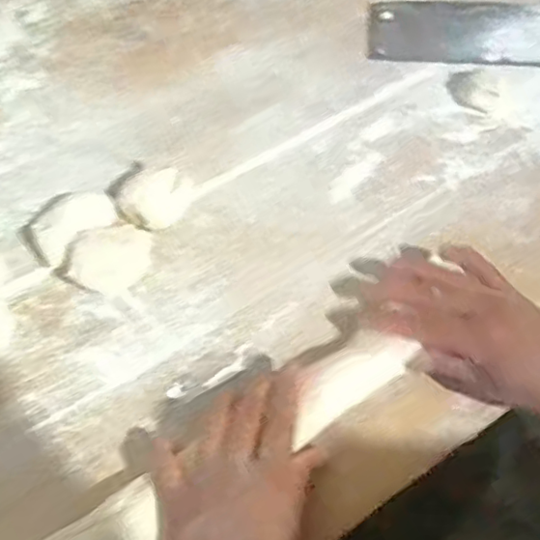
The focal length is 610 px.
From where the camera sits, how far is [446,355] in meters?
0.413

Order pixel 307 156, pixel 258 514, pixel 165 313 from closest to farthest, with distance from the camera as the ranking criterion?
pixel 258 514 < pixel 165 313 < pixel 307 156

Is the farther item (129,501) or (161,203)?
(161,203)

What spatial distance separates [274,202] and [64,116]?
0.218 m

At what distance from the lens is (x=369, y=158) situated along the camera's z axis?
0.544 metres

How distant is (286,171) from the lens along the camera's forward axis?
0.537m

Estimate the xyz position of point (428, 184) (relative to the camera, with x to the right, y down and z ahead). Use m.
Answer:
(0.142, -0.076, 0.529)

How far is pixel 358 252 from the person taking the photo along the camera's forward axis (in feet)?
1.618

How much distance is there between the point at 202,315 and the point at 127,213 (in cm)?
11.0

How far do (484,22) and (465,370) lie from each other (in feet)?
1.292

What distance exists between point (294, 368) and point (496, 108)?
1.051 feet

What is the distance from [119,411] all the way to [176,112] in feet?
0.917

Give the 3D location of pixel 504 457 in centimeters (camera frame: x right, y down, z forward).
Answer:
(19.9, 15.9, 49.2)

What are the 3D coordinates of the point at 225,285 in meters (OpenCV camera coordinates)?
(-0.034, 0.013, 0.492)

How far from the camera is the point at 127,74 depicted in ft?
1.993

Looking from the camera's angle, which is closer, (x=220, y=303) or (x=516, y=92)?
(x=220, y=303)

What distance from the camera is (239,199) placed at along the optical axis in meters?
0.526

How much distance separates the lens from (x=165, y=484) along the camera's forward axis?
386 mm

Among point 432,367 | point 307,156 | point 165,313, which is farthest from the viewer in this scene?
point 307,156

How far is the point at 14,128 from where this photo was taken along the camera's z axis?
58.0cm

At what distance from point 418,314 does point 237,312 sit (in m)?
0.142

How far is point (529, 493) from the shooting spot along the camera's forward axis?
47.5 centimetres

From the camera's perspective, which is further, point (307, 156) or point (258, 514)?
point (307, 156)
